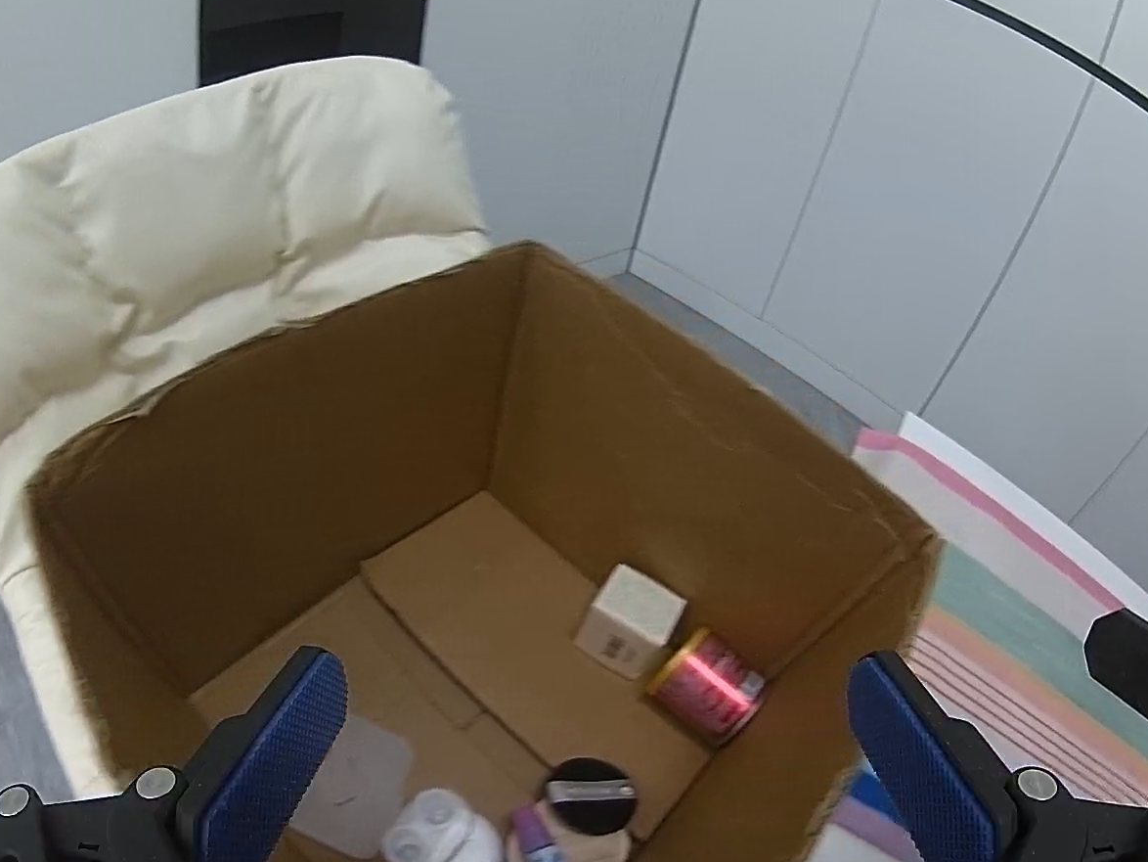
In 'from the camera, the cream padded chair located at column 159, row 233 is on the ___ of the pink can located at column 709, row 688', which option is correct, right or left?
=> left
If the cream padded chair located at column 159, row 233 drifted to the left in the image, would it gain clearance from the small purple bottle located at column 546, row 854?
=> yes
